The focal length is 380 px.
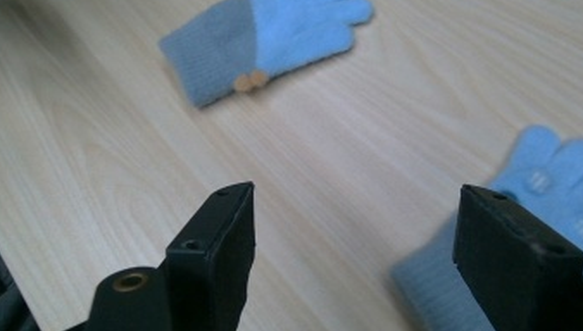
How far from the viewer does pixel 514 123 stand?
194 millimetres

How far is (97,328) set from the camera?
0.183 feet

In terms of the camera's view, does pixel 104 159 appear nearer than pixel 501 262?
No

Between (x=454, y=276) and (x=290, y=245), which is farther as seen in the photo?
(x=290, y=245)

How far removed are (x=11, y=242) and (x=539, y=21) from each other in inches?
12.98

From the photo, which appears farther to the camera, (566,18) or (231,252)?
(566,18)

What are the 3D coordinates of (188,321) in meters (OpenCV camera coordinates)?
(-0.019, 0.029, 0.070)

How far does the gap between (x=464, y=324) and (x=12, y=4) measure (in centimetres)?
37.0

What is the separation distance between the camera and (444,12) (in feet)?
0.761

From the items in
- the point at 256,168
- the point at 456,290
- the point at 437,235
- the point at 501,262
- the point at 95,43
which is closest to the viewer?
the point at 501,262

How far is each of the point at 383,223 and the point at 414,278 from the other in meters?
0.033

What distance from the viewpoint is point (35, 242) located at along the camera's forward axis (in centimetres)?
21.3

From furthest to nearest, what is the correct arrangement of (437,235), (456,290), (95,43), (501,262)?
(95,43) > (437,235) > (456,290) > (501,262)

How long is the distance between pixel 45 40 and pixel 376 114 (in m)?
0.238

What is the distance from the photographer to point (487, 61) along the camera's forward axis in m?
0.213

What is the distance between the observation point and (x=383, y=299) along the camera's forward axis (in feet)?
0.557

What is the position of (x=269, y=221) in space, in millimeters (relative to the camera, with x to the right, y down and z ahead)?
(-11, 29, 195)

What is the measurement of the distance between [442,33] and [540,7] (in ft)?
0.205

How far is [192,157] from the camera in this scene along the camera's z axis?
219 mm

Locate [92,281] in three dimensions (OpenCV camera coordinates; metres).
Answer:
(-0.102, 0.060, 0.198)

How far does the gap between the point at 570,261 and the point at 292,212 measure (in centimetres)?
14.2

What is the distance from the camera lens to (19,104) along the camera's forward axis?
257mm

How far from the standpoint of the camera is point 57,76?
263 millimetres
